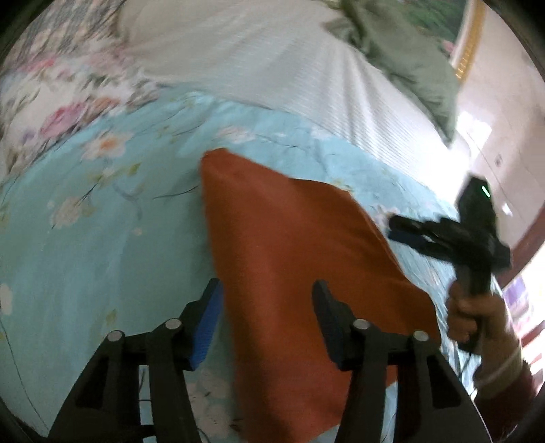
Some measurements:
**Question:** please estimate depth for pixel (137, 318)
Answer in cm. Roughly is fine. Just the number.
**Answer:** 14

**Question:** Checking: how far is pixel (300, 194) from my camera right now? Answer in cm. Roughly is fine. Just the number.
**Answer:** 30

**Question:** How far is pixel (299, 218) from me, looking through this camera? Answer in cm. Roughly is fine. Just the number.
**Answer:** 25

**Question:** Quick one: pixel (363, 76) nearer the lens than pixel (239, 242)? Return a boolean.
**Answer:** false

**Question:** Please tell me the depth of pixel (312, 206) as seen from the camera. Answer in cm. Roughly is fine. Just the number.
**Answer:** 28

